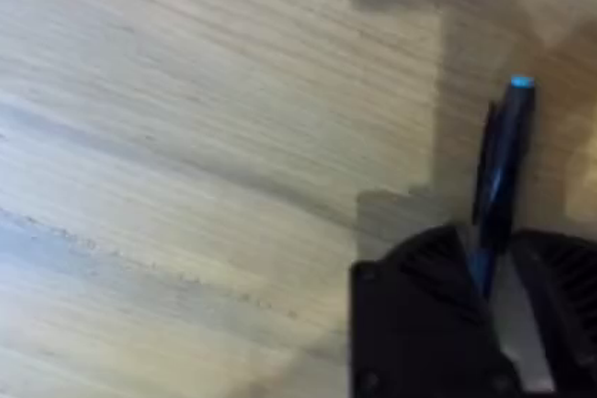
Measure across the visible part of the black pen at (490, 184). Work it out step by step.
True span ≈ 1.5 cm
Endpoints: (477, 182), (515, 189)
Span in pixels = √((515 - 477)² + (189 - 182)²) = 39 px
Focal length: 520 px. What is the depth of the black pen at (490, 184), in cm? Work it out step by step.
Distance from the camera = focal length · true span / span in pixels = 520 · 1.5 / 39 = 20.0 cm
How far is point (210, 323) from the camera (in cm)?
21.5
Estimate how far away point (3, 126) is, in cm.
18.3
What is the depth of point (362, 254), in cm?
20.7
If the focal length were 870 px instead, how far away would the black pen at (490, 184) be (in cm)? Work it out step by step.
Distance from the camera = focal length · true span / span in pixels = 870 · 1.5 / 39 = 33.5 cm
